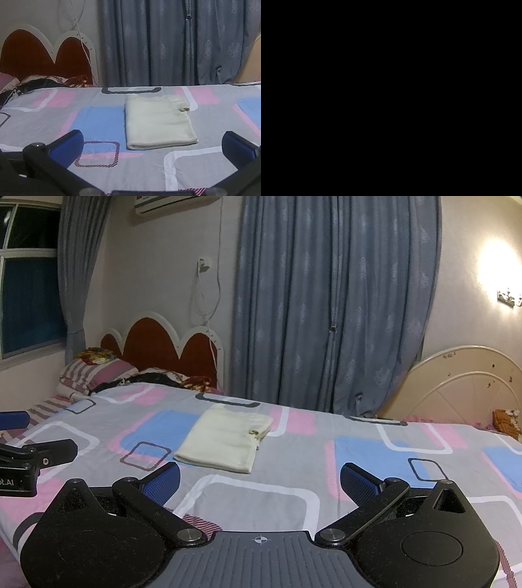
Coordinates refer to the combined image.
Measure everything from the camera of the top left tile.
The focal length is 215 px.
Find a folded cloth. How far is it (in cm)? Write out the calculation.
Pixel: (159, 121)
Opposite edges: (124, 121), (188, 115)
Span in pixels = sqrt((188 - 124)**2 + (121 - 115)**2) = 64 px
Actual span ~ 17.7 cm
Distance = focal length * actual span / span in pixels = 215 * 17.7 / 64 = 59.5 cm
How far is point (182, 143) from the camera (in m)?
0.510
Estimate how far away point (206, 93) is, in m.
0.802
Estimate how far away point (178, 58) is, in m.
1.712
